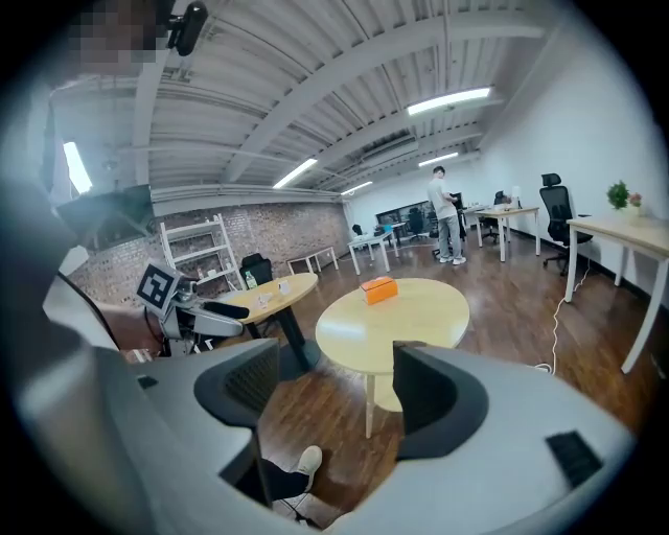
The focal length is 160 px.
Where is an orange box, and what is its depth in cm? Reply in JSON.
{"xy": [377, 289], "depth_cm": 66.3}
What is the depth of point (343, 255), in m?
6.476
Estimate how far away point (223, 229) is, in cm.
230.8
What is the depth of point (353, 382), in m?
0.997
